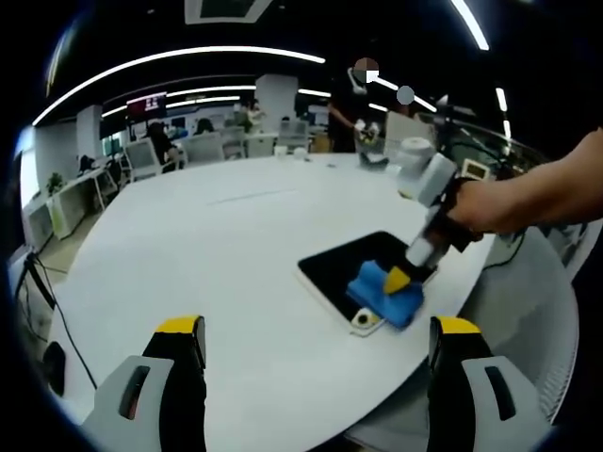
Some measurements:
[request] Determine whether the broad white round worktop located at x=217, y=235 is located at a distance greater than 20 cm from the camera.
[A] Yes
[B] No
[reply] A
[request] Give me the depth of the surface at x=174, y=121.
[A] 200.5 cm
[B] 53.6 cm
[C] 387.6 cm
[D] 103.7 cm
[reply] C
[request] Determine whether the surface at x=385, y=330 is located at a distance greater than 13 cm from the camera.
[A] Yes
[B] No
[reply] A
